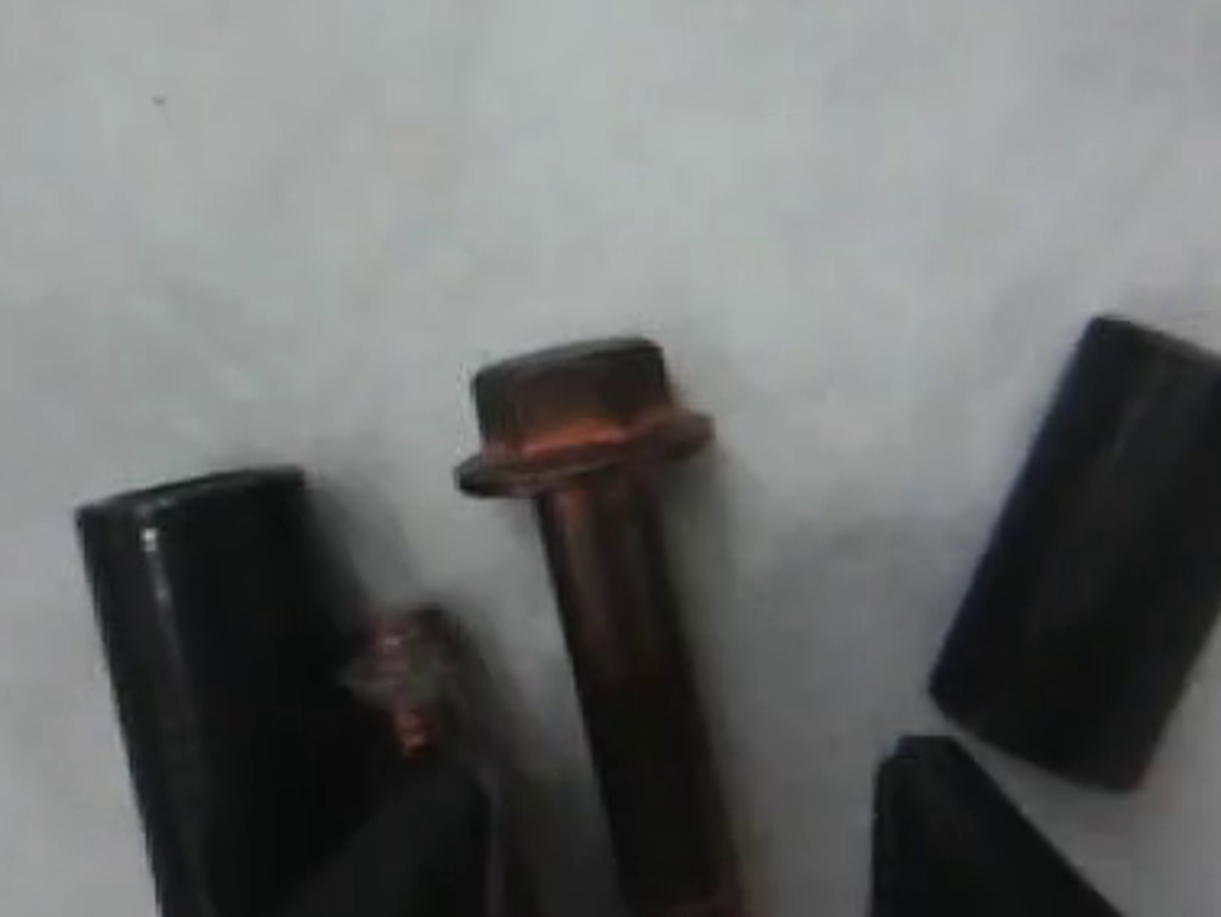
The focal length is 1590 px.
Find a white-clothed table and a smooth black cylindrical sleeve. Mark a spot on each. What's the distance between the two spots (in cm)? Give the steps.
White-clothed table: at (118, 50), depth ≈ 13.1 cm
Smooth black cylindrical sleeve: at (1125, 552), depth ≈ 11.9 cm
Gap across the image ≈ 8.9 cm
Depth gap = 13.1 − 11.9 = 1.2 cm
Total distance = √(gap across the image² + depth gap²) = √(8.9² + 1.2²) = 9.0 cm
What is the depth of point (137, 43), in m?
0.131
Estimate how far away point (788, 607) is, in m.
0.132
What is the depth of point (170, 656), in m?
0.122
